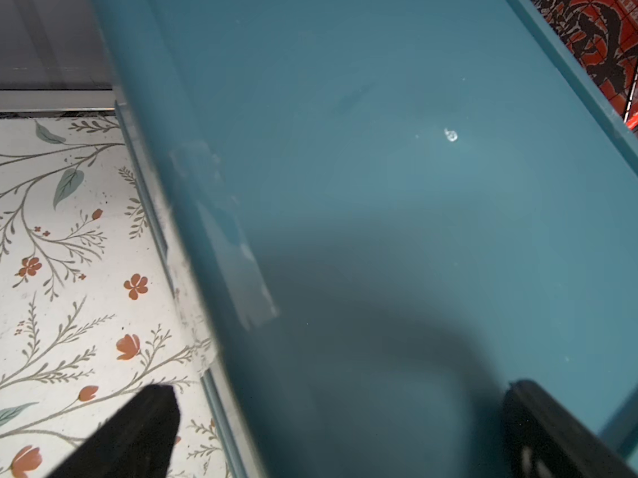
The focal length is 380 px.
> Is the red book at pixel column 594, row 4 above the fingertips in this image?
Yes.
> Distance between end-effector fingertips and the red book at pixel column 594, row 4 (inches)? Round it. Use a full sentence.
Right now, the red book at pixel column 594, row 4 is 14 in from the gripper tips.
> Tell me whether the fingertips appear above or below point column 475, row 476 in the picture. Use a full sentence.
In the picture, the fingertips are above point column 475, row 476.
